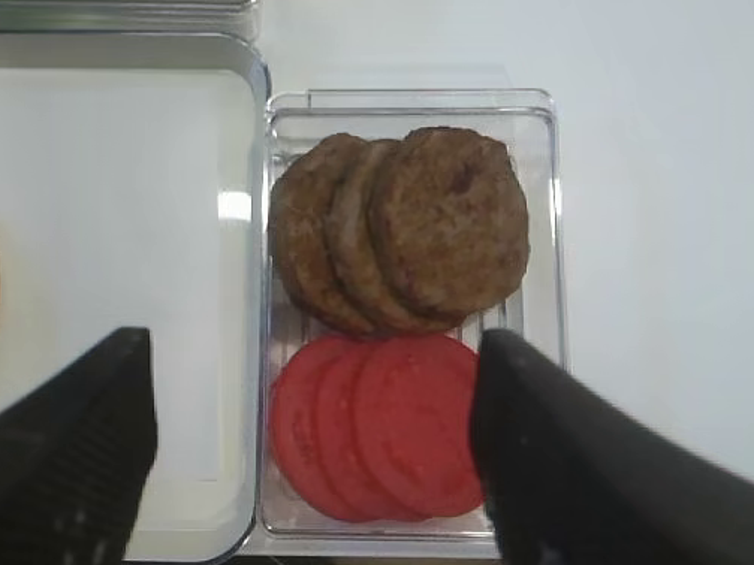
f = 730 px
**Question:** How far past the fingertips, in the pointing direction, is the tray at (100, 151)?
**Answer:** 27.0 cm

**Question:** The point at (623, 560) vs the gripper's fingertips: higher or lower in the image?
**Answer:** lower

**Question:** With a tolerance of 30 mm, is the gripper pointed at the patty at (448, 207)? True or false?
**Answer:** false

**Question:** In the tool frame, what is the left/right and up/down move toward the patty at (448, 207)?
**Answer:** 6.1 cm right; 4.2 cm down

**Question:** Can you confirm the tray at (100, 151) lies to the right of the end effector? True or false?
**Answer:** false

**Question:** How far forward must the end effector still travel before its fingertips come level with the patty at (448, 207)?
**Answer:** 20.4 cm

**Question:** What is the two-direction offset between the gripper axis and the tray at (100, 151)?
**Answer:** 11.2 cm left; 3.4 cm down

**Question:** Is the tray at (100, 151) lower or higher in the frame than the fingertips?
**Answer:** higher

